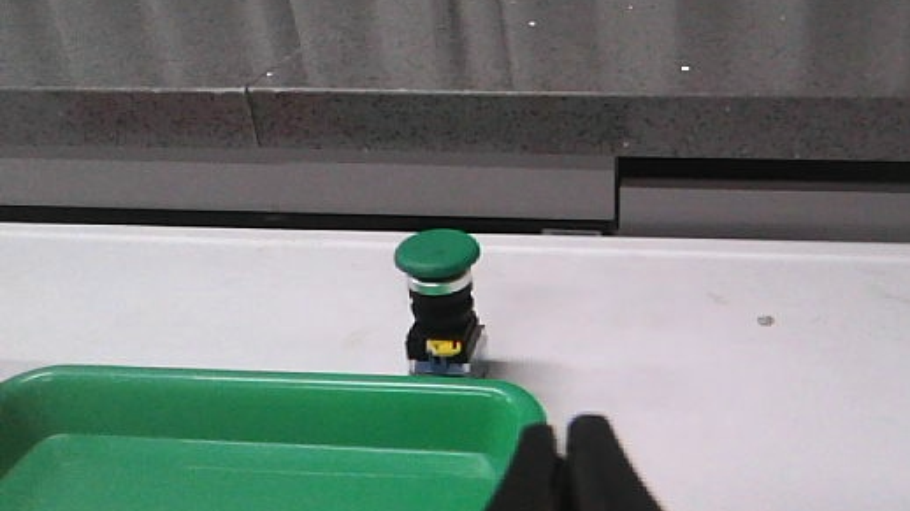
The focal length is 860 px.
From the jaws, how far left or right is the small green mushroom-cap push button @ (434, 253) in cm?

5.9 to the left

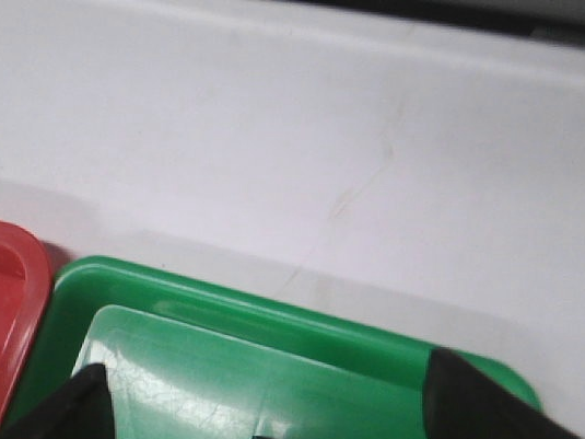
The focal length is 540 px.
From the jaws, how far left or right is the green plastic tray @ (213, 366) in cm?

3.0 to the left

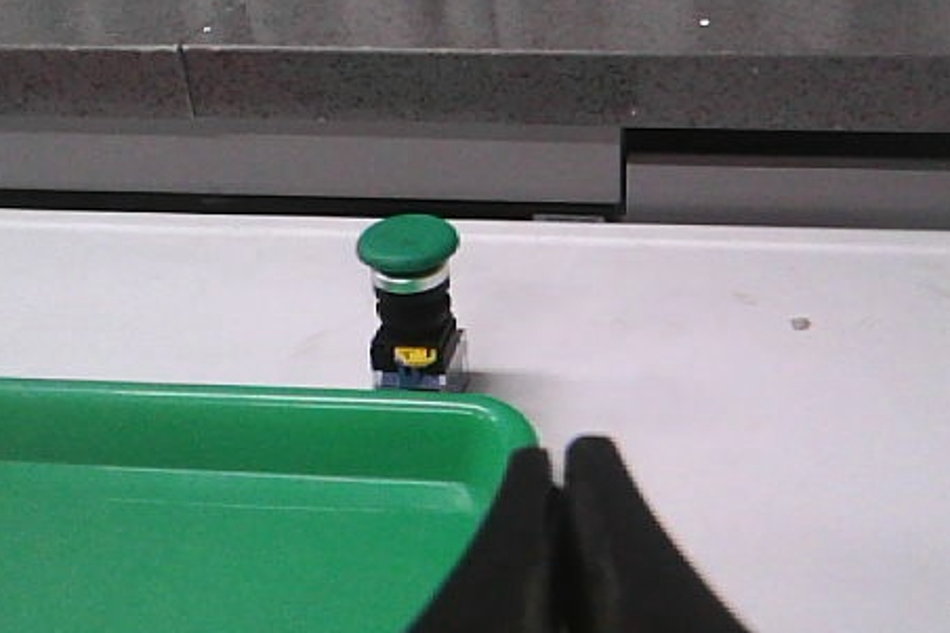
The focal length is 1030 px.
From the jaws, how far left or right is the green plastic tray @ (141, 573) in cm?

14.0 to the left

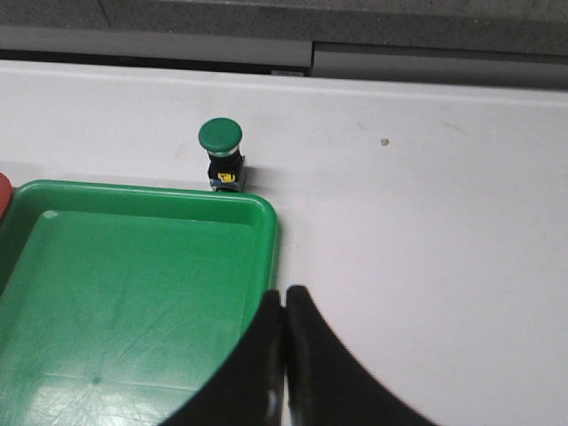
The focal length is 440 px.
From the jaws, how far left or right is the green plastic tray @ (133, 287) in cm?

13.4 to the left

